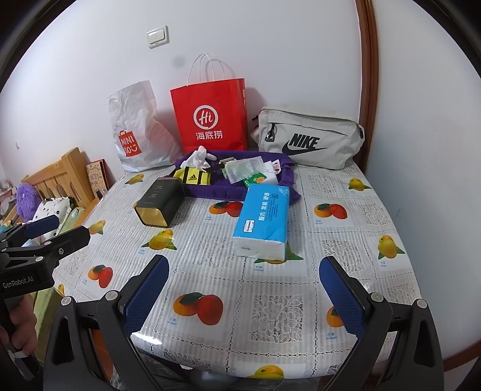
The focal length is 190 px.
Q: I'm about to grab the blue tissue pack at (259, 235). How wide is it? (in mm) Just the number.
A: 86
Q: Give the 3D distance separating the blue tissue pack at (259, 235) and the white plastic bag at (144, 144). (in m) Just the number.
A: 0.500
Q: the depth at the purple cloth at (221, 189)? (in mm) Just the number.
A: 444
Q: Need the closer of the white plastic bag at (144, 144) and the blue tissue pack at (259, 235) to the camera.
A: blue tissue pack
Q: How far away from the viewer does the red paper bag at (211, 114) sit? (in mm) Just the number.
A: 540
